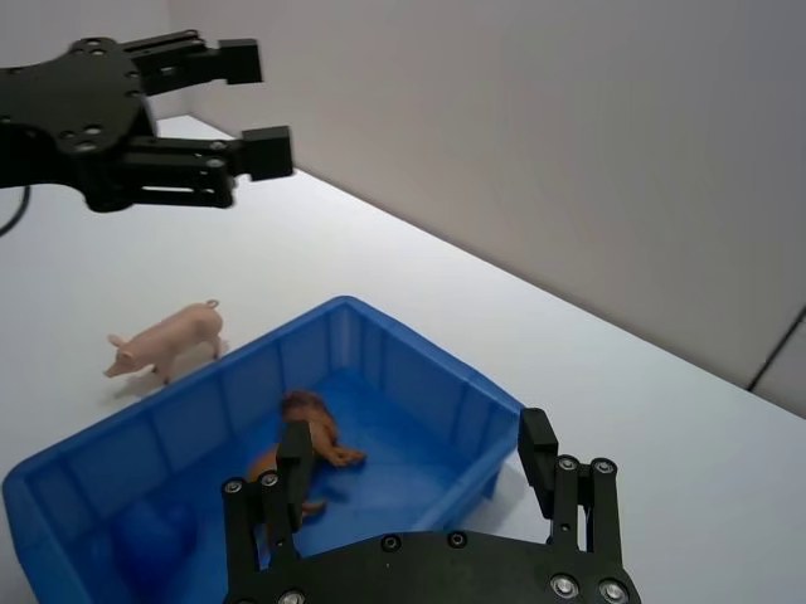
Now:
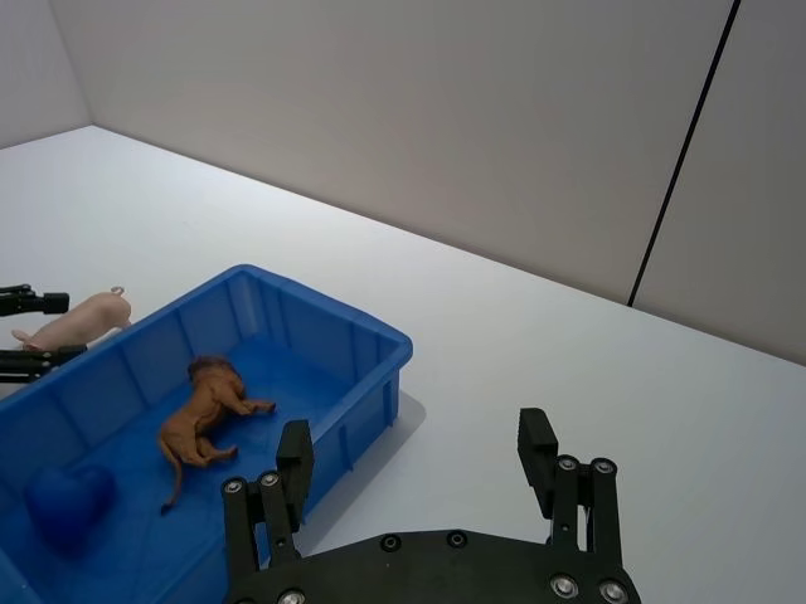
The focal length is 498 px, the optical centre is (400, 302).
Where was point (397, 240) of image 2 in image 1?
[494, 280]
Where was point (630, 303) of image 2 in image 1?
[750, 388]
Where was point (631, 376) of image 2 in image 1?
[761, 482]
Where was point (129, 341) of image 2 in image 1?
[228, 369]
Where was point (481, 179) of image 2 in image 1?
[600, 230]
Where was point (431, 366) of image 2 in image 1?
hidden
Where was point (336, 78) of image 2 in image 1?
[455, 103]
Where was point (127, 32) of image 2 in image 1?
[241, 30]
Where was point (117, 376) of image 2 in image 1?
[211, 404]
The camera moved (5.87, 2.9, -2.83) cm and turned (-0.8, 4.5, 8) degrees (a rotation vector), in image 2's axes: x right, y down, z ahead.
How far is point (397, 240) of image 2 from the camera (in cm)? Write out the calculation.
In image 1: (494, 280)
Lens distortion: small
With the camera's turn undone = (494, 280) rotated by (0.8, -4.5, -8) degrees = (450, 263)
Shift in x = 450 - 397 = 53 px
Pixels from centre = 450 - 400 = 50 px
Depth = (focal length * move right - pixels from centre * move ahead) / shift = (498 * 5.87 - 50 * (-2.83)) / 53 = (2923.26 - (-141.5)) / 53 = 3064.76 / 53 = 57.8 cm
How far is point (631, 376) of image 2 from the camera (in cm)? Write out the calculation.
In image 1: (761, 482)
Lens distortion: small
With the camera's turn undone = (761, 482) rotated by (0.8, -4.5, -8) degrees = (723, 419)
Shift in x = 723 - 631 = 92 px
Pixels from centre = 723 - 400 = 323 px
Depth = (focal length * move right - pixels from centre * move ahead) / shift = (498 * 5.87 - 323 * (-2.83)) / 92 = (2923.26 - (-914.09)) / 92 = 3837.35 / 92 = 41.7 cm
